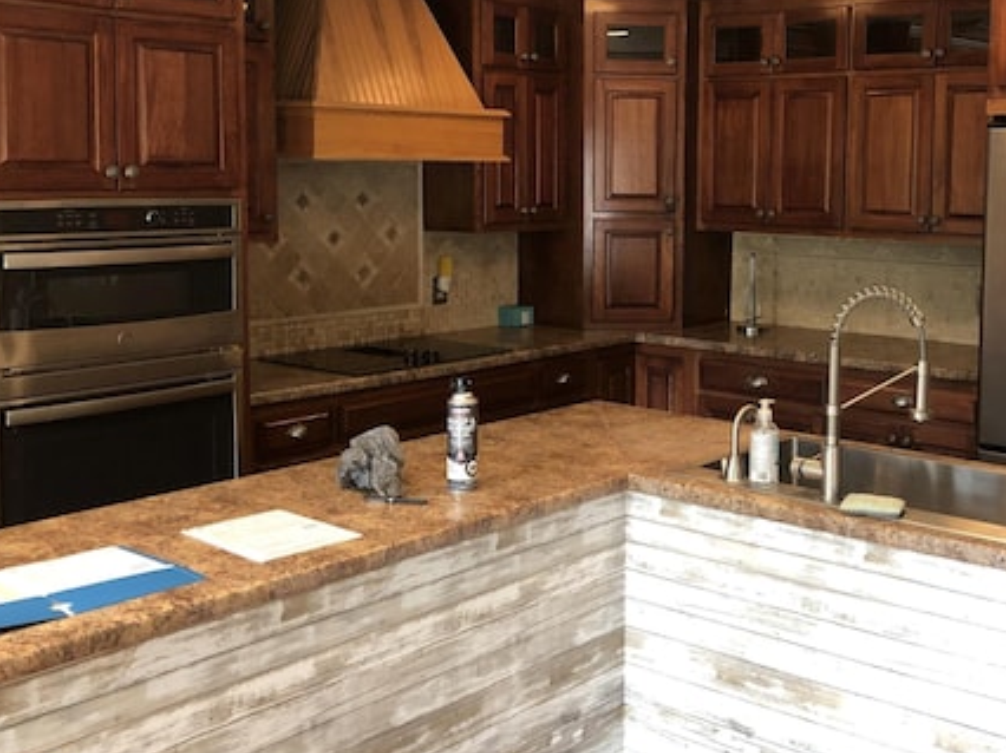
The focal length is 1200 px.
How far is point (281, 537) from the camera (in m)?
2.25
